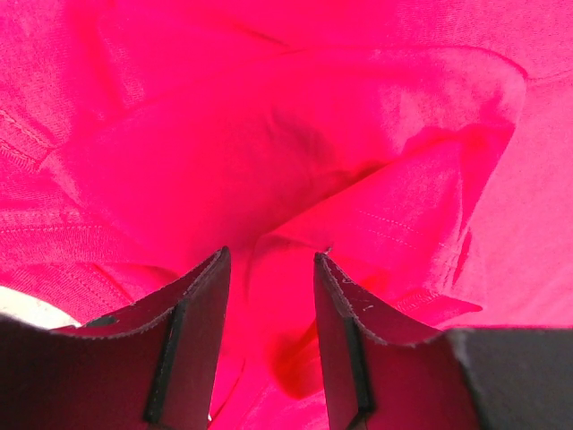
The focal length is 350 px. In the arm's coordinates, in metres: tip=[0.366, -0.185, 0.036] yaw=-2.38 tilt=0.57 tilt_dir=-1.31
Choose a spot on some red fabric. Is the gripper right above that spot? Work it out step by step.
Red fabric: pixel (281, 132)
Going straight down, the gripper lands at: (263, 245)
Gap right in the picture ≈ 0.007 m
Gap up in the picture ≈ 0.051 m
Picture right, in the arm's axes = (cos(yaw), sin(yaw)) = (cos(-2.38), sin(-2.38)) = (-0.724, -0.690)
Picture up, in the arm's axes = (-sin(yaw), cos(yaw)) = (0.690, -0.724)
Move = gap right × picture right + gap up × picture up = 0.007 × (-0.724, -0.690) + 0.051 × (0.690, -0.724) = (0.030, -0.042) m
Target = tip + move = (0.366, -0.185) + (0.030, -0.042) = (0.396, -0.227) m
Distance to move = √(0.030² + (-0.042)²) = 0.052 m
Lined up (within 0.02 m)? 0.052 ≥ 0.02, so no
